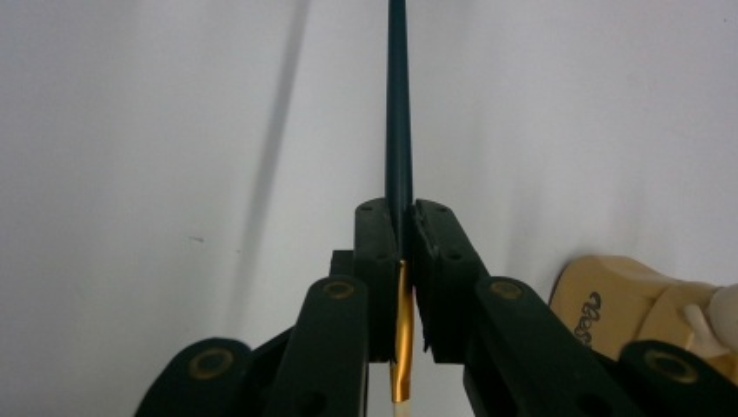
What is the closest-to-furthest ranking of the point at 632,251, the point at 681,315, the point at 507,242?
the point at 681,315 → the point at 507,242 → the point at 632,251

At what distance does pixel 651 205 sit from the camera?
0.806 feet

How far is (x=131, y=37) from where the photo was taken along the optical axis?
16.9 centimetres

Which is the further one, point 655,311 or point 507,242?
point 507,242

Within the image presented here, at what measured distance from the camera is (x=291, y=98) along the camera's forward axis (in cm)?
18.7

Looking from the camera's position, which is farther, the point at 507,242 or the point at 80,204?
the point at 507,242

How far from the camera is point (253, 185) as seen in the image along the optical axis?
18.2 cm

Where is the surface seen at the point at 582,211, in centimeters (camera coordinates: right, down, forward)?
(13.2, 0.2, 23.2)

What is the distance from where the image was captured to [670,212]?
0.25 m

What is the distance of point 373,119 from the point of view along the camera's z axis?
0.649 feet

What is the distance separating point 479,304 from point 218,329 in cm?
14.8

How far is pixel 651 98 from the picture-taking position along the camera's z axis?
0.807 ft

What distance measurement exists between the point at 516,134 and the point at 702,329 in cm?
12.4

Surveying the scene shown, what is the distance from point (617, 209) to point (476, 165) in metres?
0.10

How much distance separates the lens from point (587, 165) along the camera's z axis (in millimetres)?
233

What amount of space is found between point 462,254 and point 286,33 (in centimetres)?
15.8

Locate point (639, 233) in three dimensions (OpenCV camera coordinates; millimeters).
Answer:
(176, 17, 243)
